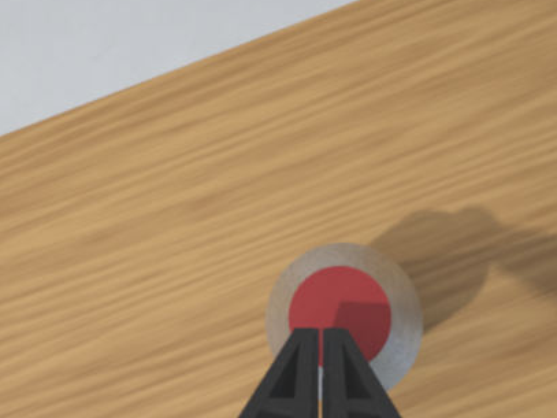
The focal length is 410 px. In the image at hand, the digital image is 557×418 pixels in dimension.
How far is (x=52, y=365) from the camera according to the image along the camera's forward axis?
263mm

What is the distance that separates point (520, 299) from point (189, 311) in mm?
198

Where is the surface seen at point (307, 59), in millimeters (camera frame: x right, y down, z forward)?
(21, -104, 293)

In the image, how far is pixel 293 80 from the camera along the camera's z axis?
0.951ft

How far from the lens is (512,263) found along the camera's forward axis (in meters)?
0.230

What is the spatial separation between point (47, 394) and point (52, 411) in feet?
0.037

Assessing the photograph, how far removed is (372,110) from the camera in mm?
273

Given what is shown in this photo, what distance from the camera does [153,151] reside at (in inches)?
11.53

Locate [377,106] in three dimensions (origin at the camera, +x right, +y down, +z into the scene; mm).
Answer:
(66, -68, 273)

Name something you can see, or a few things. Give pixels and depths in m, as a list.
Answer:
- bottle [349,306]: 0.117 m

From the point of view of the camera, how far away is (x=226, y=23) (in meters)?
0.313

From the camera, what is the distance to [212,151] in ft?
0.935

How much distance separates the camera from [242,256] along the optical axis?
260 millimetres
